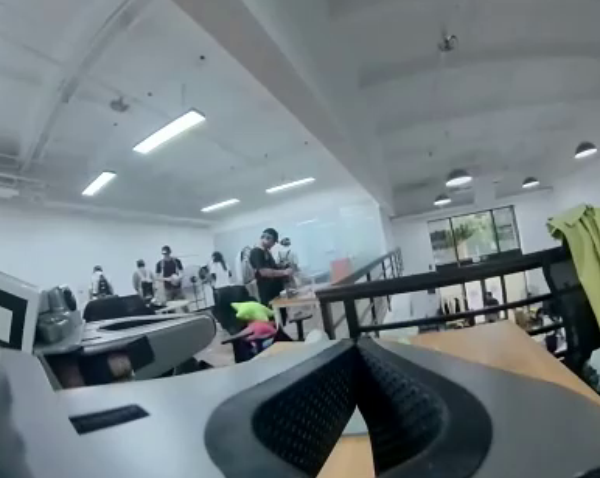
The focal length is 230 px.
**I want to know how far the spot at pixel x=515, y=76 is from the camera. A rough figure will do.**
Approximately 2.3 m.

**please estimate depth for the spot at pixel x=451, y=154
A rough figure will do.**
Approximately 4.9 m.

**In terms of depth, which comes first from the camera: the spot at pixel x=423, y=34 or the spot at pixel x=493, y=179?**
The spot at pixel x=423, y=34.

